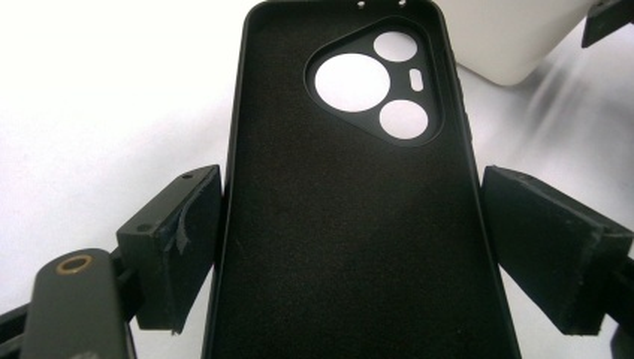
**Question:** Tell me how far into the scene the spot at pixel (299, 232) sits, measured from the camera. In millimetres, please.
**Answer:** The spot at pixel (299, 232) sits about 86 millimetres away.

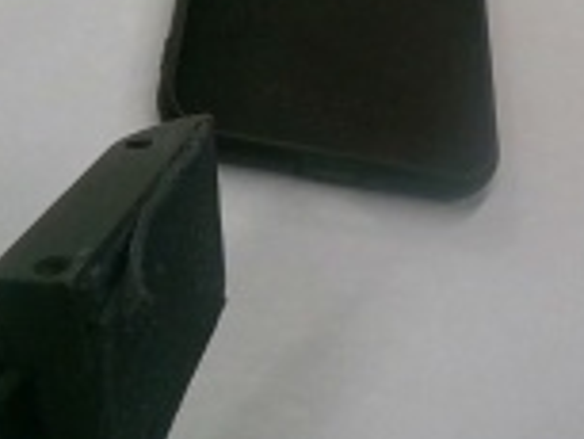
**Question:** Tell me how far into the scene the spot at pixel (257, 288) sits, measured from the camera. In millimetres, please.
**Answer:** The spot at pixel (257, 288) sits about 170 millimetres away.

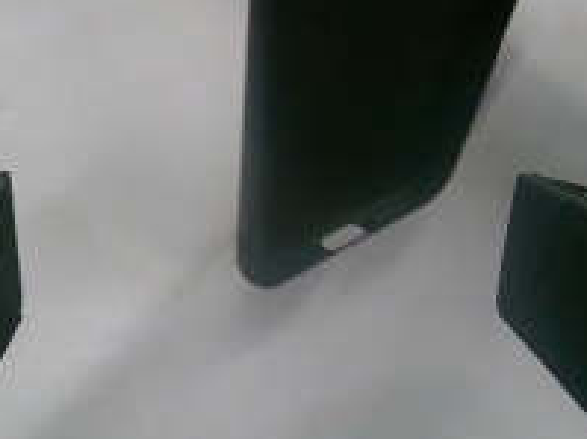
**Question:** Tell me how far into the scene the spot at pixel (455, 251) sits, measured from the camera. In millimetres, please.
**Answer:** The spot at pixel (455, 251) sits about 272 millimetres away.

